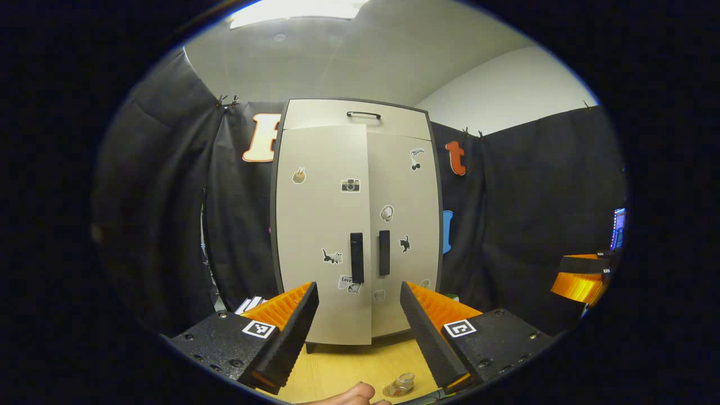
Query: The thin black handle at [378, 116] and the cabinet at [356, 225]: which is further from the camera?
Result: The thin black handle
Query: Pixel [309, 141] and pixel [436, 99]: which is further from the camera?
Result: Pixel [436, 99]
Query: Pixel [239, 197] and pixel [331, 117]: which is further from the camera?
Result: Pixel [239, 197]
